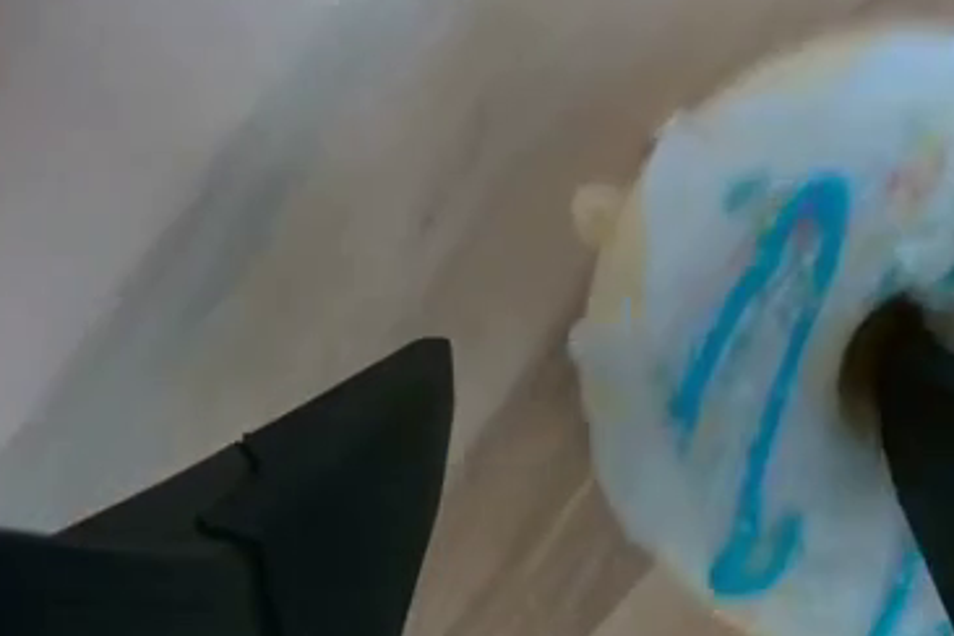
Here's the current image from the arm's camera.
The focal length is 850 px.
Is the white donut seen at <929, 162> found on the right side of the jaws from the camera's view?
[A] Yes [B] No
A

